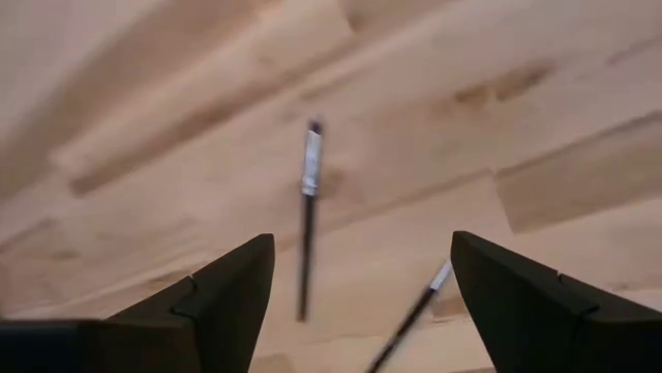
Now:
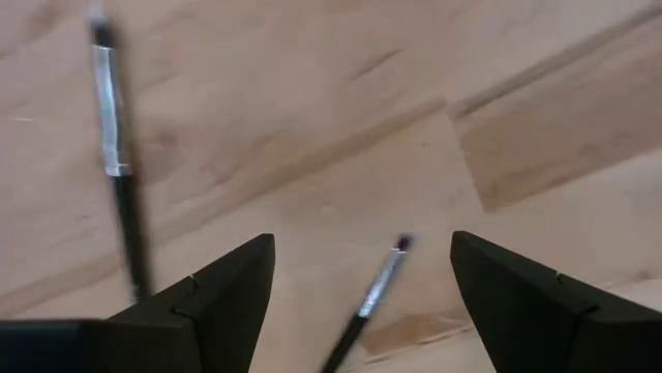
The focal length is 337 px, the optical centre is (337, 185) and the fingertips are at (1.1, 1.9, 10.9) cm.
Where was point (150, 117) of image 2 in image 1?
[330, 165]
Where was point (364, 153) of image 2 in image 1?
[442, 194]
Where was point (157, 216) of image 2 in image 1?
[322, 218]
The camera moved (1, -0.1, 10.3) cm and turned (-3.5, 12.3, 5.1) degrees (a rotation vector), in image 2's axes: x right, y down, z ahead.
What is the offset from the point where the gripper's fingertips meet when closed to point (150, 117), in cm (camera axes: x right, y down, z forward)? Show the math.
Same point in image 1: (330, 165)
Lens distortion: small
Without the rotation = (330, 165) rotated by (3.5, -12.3, -5.1) degrees = (253, 147)
Shift in x = 253 - 150 = 103 px
Pixels from centre = 253 - 337 = -84 px
Depth = (focal length · move right - pixels from centre · move ahead) / shift = (337 · 1 - (-84) · 10.3) / 103 = (337 - (-865.2)) / 103 = 1202.2 / 103 = 11.7 cm
Right of the camera = (x - centre x) · depth / focal length = (150 - 337) · 11.7 / 337 = -6.5 cm
Down from the camera = (y - centre y) · depth / focal length = (117 - 185) · 11.7 / 337 = -2.4 cm
Offset = (right, down, depth) - fingertips = (-6.5, -2.4, 11.7) - (1.1, 1.9, 10.9) = (-7.6, -4.3, 0.8) cm
Would closing now pinch that exact spot? no
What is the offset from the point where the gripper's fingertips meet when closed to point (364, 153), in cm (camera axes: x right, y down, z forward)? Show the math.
Same point in image 1: (442, 194)
Lens distortion: small, but the point shifts too little to triangulate reliably
Depth ≈ 11.3 cm
Right of the camera = (x - centre x) · depth / focal length = (364 - 337) · 11.3 / 337 = 0.9 cm
Down from the camera = (y - centre y) · depth / focal length = (153 - 185) · 11.3 / 337 = -1.1 cm
Offset = (right, down, depth) - fingertips = (0.9, -1.1, 11.3) - (1.1, 1.9, 10.9) = (-0.2, -3.0, 0.4) cm
Would closing now pinch that exact spot? no
